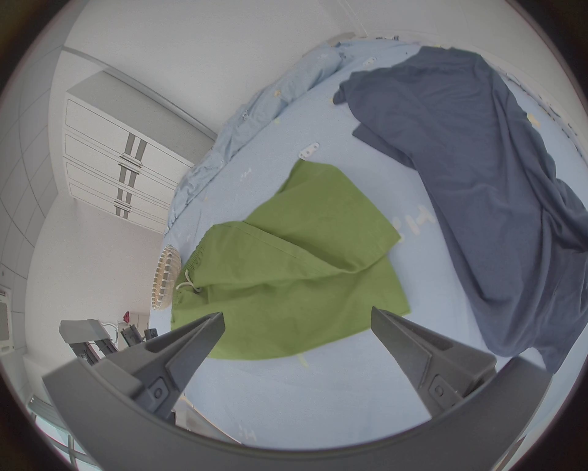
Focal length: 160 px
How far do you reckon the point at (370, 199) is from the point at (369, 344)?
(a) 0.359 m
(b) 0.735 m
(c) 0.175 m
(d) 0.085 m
c
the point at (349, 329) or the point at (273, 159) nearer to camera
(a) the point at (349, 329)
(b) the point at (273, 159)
a
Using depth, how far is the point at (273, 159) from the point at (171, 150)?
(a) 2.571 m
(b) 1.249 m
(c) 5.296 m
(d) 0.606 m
b
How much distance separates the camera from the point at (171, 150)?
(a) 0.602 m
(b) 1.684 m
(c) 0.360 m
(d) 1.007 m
d
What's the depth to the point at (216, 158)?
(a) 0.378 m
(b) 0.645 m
b
